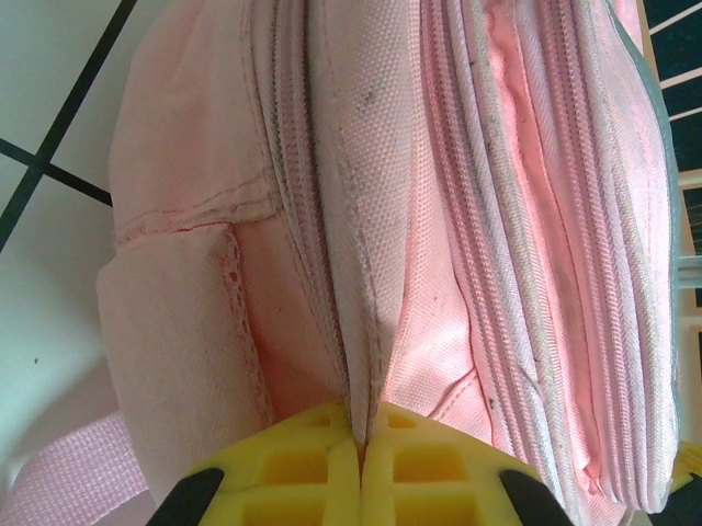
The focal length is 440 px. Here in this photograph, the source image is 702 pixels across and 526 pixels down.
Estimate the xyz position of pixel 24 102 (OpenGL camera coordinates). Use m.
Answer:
(-0.095, 0.048, -0.126)

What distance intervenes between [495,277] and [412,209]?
0.098 ft

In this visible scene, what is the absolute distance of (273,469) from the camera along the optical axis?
0.229ft

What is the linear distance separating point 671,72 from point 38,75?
1.724 feet

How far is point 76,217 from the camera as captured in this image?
135 mm

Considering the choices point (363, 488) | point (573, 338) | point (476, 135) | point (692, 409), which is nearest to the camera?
point (363, 488)

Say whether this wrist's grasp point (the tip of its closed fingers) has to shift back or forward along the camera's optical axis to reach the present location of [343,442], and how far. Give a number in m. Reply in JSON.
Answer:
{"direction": "back", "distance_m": 0.021}

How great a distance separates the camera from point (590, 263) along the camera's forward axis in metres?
0.11

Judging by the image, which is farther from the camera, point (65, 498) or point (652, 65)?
point (652, 65)

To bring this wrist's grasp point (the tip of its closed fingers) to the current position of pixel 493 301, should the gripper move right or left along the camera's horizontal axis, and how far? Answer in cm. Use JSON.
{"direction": "right", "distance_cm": 3.2}

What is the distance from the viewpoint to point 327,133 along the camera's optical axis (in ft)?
0.23

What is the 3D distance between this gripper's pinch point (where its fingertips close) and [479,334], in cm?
3.7

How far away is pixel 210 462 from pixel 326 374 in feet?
0.09

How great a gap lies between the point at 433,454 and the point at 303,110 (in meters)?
0.06

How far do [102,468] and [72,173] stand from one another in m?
0.09

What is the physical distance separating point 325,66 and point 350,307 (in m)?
0.04

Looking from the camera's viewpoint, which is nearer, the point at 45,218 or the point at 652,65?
the point at 45,218

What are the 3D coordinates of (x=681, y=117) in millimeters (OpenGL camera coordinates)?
(366, 163, -472)

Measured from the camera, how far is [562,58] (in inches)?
3.76

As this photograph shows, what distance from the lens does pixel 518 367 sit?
0.11 metres

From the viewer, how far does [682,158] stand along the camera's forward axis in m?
0.53

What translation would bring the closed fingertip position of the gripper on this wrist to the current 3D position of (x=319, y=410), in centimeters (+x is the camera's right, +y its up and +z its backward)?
(-0.7, 0.6, 0.9)

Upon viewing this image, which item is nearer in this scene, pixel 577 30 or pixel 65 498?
pixel 577 30

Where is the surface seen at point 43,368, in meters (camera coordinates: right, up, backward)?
(-0.090, -0.030, -0.126)

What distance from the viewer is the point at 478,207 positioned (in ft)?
0.31

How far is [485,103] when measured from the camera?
8.9 cm

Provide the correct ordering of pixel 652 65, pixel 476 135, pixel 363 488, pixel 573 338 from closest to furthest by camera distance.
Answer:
pixel 363 488, pixel 476 135, pixel 573 338, pixel 652 65
